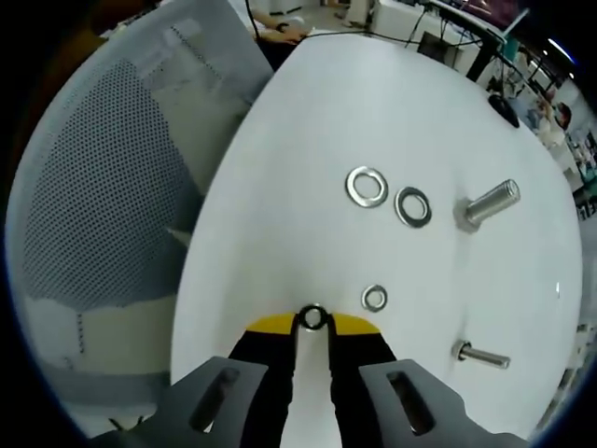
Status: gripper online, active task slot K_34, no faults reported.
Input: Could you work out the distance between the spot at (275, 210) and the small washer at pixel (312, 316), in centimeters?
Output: 7.7cm
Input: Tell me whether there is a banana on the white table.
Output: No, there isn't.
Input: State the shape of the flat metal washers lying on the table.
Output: Round, like rings
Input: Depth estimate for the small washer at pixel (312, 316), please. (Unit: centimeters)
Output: 11.8cm
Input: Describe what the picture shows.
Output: A gripper with yellow-marked fingers holds a small metal ring over a white table with washers and bolts, beside a grey mesh-backed chair.
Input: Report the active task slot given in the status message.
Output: K_34
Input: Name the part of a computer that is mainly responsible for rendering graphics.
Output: The GPU (graphics processing unit)
